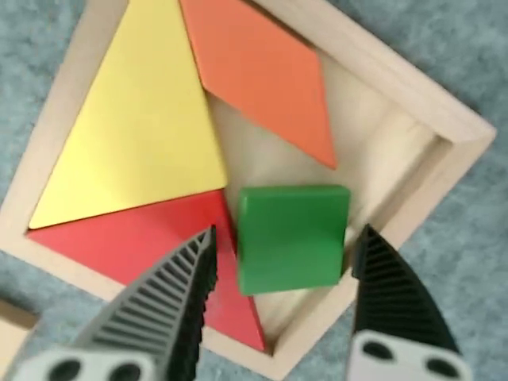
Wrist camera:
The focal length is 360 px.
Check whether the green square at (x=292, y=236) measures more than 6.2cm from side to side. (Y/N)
N
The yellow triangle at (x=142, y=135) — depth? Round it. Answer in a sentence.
The distance from the camera to the yellow triangle at (x=142, y=135) is 11cm.
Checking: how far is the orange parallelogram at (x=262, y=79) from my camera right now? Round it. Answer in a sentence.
The orange parallelogram at (x=262, y=79) appears at a camera distance of 10cm.
